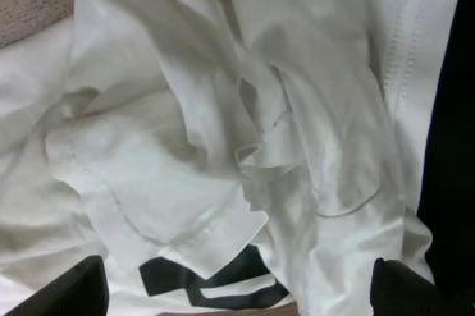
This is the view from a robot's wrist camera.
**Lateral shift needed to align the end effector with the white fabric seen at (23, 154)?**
Approximately 109 mm left.

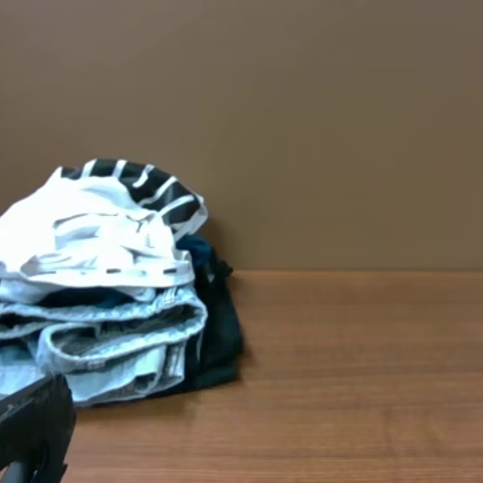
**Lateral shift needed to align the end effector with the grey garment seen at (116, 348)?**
Approximately 147 mm left.

